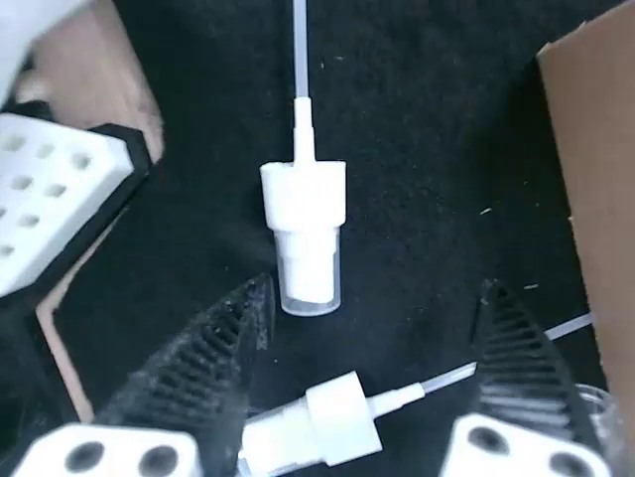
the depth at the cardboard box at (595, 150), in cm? I'd estimate 11.5 centimeters.
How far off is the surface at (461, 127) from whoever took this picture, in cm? Depth: 13.5 centimeters.
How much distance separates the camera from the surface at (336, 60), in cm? The surface at (336, 60) sits about 13.3 centimeters away.
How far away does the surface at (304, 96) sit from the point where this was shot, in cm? 13.4 centimeters or so.
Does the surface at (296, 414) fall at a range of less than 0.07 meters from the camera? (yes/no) no
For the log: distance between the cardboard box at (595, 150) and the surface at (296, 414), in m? It comes to 0.106 meters.
